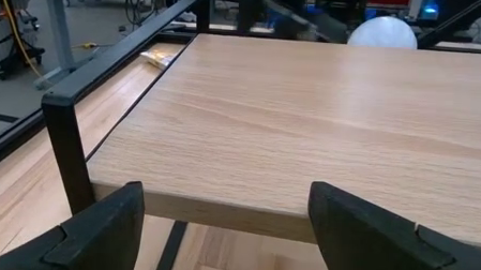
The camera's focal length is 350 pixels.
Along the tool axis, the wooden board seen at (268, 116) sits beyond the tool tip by 7.3 cm.
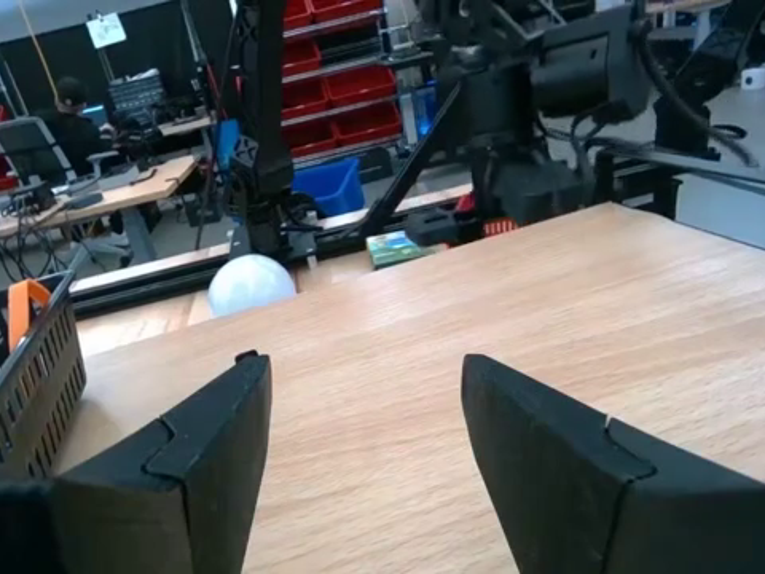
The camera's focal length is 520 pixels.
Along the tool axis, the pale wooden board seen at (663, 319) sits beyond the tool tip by 7.6 cm.
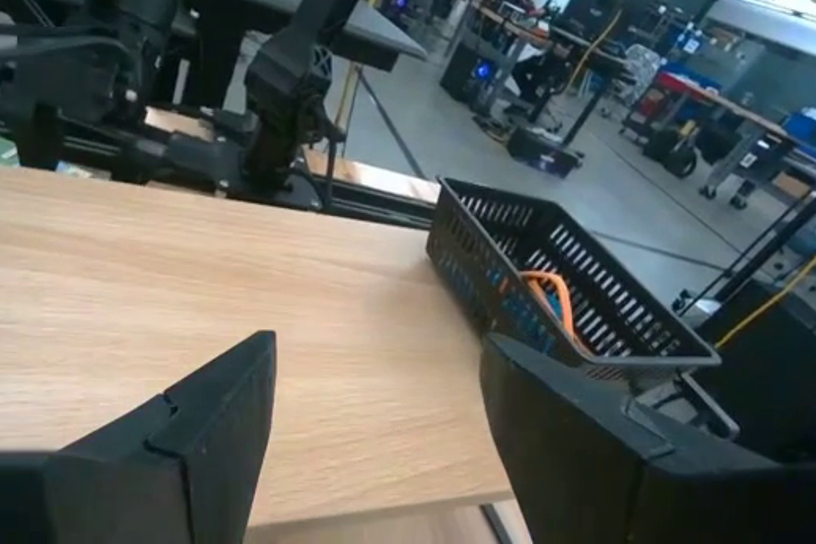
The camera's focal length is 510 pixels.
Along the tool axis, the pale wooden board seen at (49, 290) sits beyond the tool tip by 9.7 cm.
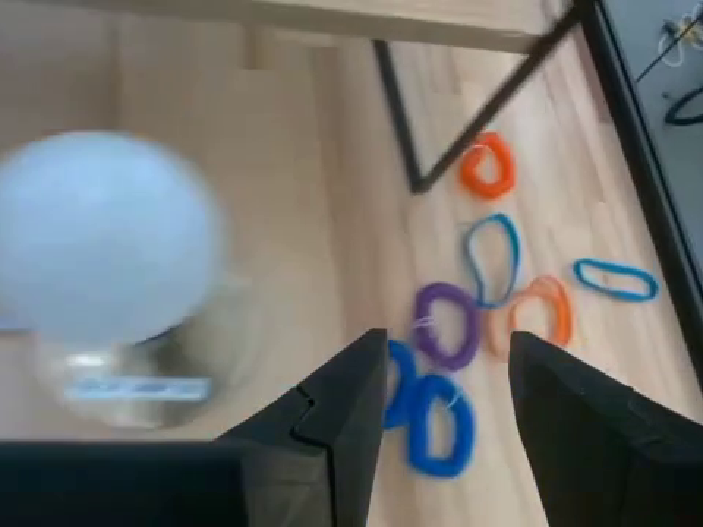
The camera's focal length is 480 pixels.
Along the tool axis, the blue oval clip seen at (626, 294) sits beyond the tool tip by 24.0 cm.
